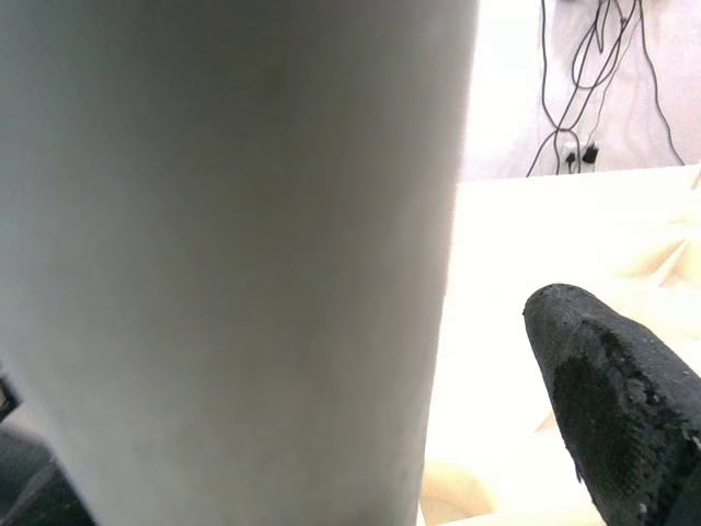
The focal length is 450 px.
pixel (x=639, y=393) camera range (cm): 6.4
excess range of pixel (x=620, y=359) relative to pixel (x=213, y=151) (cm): 2.7
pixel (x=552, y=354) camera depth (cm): 8.5
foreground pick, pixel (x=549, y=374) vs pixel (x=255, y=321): pixel (x=255, y=321)
